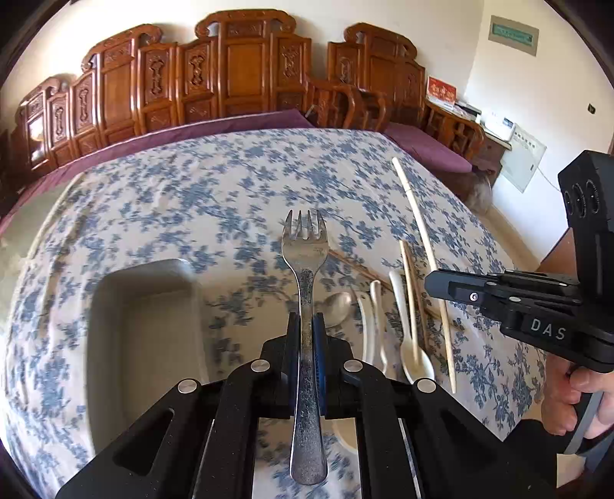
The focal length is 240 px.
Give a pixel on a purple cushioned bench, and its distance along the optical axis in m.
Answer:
[426,150], 0.910 m

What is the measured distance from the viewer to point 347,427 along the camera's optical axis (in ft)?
0.566

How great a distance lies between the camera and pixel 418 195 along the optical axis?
43.9 cm

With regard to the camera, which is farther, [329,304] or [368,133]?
[368,133]

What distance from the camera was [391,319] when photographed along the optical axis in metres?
0.250

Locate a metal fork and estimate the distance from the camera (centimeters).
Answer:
(305, 265), 14.0 centimeters

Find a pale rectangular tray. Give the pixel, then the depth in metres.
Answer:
(154, 338), 0.201 metres

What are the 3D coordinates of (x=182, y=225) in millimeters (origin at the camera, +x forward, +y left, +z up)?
(312, 183, 53)

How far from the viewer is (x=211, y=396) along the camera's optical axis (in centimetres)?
6.8

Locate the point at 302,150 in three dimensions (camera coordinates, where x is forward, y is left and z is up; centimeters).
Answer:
(50.5, 0.9, 25.6)

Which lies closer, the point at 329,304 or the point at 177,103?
the point at 329,304

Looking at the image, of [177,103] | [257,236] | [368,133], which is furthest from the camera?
[177,103]

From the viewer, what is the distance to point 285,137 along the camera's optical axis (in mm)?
551

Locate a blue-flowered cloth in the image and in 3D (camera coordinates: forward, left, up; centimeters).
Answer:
(192, 200), at (35.2, 19.0, 10.1)

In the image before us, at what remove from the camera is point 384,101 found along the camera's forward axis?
682 millimetres

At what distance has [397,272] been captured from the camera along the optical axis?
0.973 feet

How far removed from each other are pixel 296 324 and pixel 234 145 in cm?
52.9

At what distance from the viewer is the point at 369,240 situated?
1.084 feet

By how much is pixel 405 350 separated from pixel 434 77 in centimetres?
185.5

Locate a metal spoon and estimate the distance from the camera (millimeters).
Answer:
(338, 307), 253 millimeters

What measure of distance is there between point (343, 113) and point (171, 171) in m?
0.675

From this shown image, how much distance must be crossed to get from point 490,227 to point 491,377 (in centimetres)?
164.6
